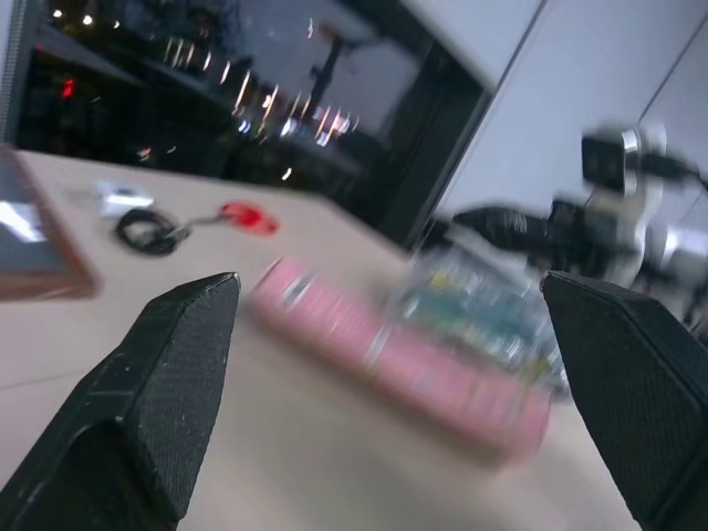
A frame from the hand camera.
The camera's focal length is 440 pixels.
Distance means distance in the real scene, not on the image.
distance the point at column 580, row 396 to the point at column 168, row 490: 7.4 centimetres
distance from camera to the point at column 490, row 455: 37.2 centimetres
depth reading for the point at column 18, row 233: 35.0 centimetres
